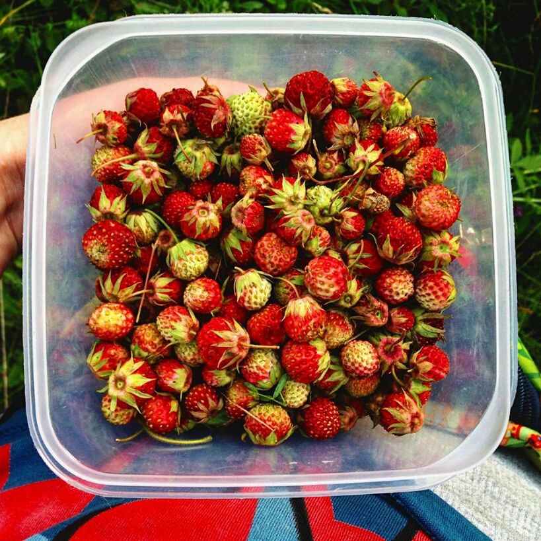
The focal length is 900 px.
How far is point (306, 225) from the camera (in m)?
0.27
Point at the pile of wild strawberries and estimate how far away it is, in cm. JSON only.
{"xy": [270, 258], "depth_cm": 27.0}
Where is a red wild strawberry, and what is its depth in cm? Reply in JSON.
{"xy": [211, 112], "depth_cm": 27.4}
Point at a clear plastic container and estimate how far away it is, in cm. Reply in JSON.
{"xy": [245, 64], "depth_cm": 30.6}
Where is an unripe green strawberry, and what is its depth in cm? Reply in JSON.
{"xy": [268, 425], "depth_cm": 27.2}
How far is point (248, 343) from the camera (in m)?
0.27
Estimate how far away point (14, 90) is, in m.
0.38
